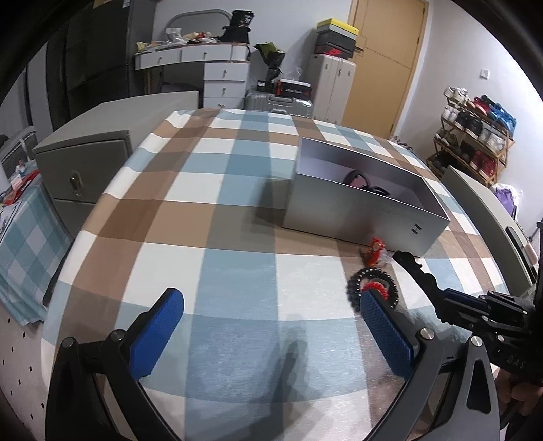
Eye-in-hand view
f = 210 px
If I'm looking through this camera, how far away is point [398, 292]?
17.4 centimetres
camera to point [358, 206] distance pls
17.9 centimetres
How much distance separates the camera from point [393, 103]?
175.9 centimetres
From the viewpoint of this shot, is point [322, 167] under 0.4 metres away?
Yep
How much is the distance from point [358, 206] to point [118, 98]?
206.9 centimetres
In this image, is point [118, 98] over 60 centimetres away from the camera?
Yep
